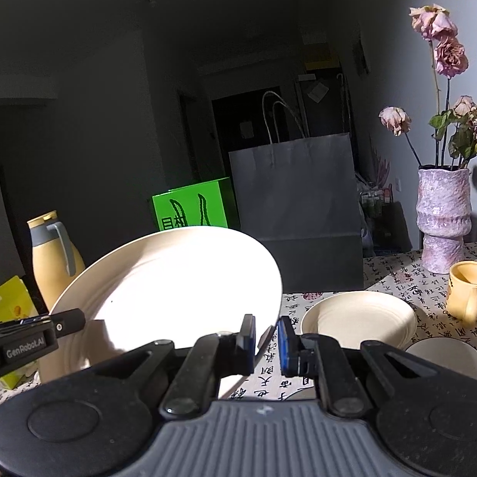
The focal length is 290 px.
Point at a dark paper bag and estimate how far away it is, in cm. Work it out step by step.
Location: (296, 215)
Edges: (288, 141), (312, 291)
Apparent size = sqrt((312 - 288)^2 + (291 - 141)^2) = 152 px
Actual size: about 32.8 cm
Distance = focal length * actual size / apparent size = 290 * 32.8 / 152 = 62.6 cm
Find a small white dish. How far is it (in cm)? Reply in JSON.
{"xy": [450, 356], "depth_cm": 30.4}
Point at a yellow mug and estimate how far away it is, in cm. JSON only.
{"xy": [471, 290], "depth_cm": 38.2}
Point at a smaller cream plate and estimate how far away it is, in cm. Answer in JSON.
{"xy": [359, 317], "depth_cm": 50.8}
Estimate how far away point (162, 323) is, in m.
0.20
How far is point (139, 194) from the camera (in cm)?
284.1
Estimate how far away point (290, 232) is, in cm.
60.3
